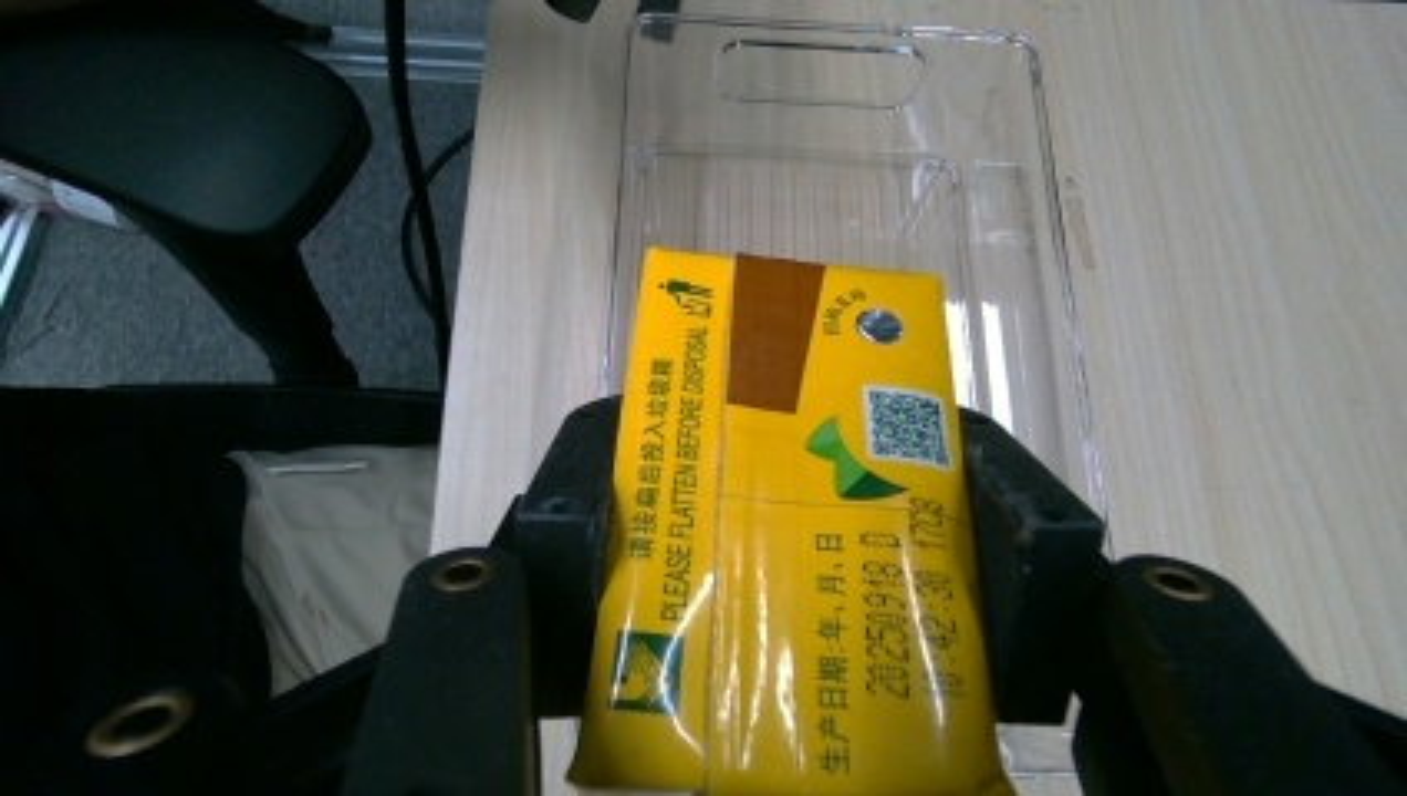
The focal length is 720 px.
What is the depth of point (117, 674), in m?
0.287
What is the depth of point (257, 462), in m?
0.396
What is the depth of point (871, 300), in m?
0.091
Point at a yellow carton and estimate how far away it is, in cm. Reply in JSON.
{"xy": [788, 668], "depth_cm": 7.2}
